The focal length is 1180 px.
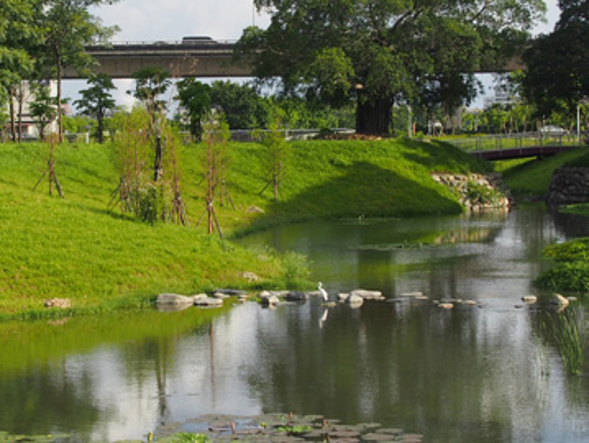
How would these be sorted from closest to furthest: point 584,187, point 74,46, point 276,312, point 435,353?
point 435,353 < point 276,312 < point 74,46 < point 584,187

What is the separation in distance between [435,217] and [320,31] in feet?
44.7

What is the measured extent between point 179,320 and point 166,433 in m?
10.2

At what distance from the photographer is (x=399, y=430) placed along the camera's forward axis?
16.9 metres

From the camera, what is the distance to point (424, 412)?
18.1 meters

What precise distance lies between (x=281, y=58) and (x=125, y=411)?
55.0 m

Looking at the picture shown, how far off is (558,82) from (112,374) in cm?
5231

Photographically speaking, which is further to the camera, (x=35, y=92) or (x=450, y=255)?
(x=35, y=92)

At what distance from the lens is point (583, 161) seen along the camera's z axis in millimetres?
72775

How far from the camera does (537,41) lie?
71016mm

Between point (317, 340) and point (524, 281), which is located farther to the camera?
point (524, 281)

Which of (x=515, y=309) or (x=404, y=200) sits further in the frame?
(x=404, y=200)

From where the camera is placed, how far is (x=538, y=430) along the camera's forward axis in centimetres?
1703

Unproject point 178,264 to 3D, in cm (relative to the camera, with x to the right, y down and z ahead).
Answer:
(-317, 118, 3200)

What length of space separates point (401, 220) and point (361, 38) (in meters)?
13.5

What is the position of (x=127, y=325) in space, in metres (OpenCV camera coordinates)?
(-3.75, 2.33, 26.41)

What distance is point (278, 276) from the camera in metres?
32.8

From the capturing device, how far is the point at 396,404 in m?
18.6

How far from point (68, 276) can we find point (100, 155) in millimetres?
28884

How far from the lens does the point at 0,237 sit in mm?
30970

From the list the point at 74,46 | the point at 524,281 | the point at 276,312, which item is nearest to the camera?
the point at 276,312

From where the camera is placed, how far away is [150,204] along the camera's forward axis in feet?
121

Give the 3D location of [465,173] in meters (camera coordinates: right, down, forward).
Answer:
(10.48, -2.99, 72.51)
